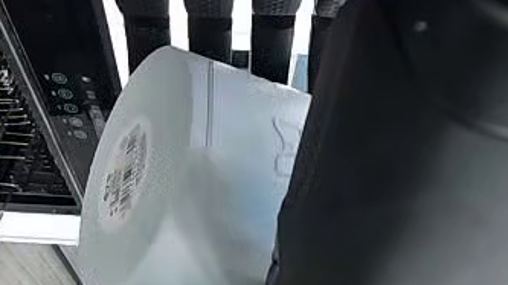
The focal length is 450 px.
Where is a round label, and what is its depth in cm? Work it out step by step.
Position in the image: (119, 194)
Opposite edges: (111, 230), (139, 120)
Apparent size = √((139 - 111)² + (230 - 120)²) = 114 px
Real size ≈ 2.9 cm
Depth = focal length · real size / apparent size = 450 · 2.9 / 114 = 11.4 cm
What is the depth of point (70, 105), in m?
0.537
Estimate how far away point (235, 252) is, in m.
0.104
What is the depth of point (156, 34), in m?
0.150
